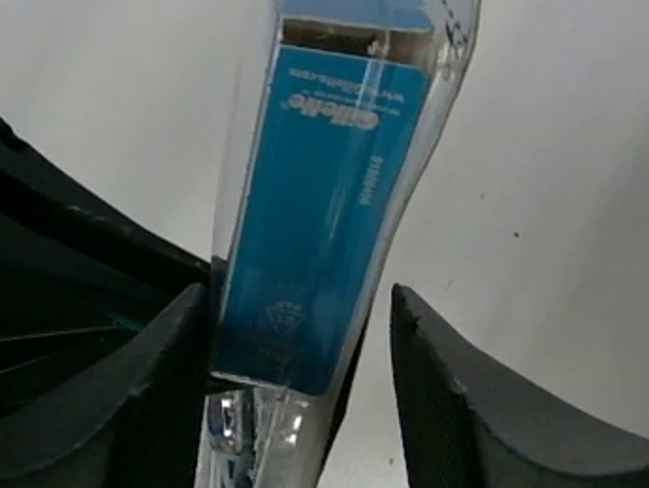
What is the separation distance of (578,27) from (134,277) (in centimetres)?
32.4

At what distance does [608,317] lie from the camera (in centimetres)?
36.6

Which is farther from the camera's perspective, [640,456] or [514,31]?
[514,31]

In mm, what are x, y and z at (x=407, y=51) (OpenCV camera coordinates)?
(11, -27, 101)

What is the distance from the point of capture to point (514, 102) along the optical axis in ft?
1.358

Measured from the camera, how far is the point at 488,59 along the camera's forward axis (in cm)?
42.8

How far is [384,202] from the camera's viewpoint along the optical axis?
11.5 centimetres

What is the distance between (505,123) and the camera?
414 mm

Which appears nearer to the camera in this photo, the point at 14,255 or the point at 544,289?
the point at 14,255

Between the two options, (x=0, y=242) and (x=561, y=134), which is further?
(x=561, y=134)

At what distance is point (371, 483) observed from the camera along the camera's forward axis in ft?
1.311

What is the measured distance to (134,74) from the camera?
1.833 ft

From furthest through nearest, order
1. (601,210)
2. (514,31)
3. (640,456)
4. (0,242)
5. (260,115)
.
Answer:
1. (514,31)
2. (601,210)
3. (0,242)
4. (260,115)
5. (640,456)

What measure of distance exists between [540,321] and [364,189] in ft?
0.952

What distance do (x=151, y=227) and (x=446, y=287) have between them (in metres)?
0.219

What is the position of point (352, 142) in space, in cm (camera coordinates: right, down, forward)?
(0.4, -1.5, 10.9)

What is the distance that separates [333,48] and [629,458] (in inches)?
2.48

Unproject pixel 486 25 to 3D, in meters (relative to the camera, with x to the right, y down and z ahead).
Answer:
(0.096, -0.130, 0.433)

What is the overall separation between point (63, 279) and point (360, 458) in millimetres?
282

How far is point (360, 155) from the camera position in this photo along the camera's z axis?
4.34 inches

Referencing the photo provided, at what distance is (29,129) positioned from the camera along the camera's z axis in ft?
1.963

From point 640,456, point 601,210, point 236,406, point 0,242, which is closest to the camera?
point 640,456

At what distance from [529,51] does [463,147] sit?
6.6cm
